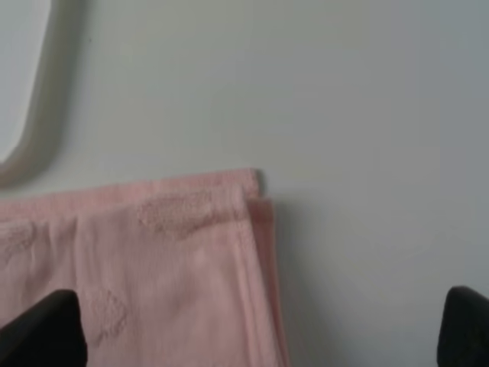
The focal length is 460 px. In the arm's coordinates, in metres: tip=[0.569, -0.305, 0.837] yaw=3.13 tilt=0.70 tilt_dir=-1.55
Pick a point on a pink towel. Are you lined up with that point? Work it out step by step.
Pink towel: pixel (172, 271)
Where the gripper would land if it went straight down: (260, 318)
Gap right in the image ≈ -0.042 m
Gap up in the image ≈ 0.021 m
Image right, in the arm's axes = (cos(yaw), sin(yaw)) = (cos(3.13), sin(3.13)) = (-1.000, 0.012)
Image up, in the arm's axes = (-sin(yaw), cos(yaw)) = (-0.012, -1.000)
Move = gap right * image right + gap up * image up = -0.042 * (-1.000, 0.012) + 0.021 * (-0.012, -1.000) = (0.042, -0.022) m
Goal = tip + move = (0.569, -0.305) + (0.042, -0.022) = (0.611, -0.327) m
Distance to move = sqrt(0.042^2 + (-0.022)^2) = 0.047 m
Lined up (within 0.02 m)? 0.047 >= 0.02, so no
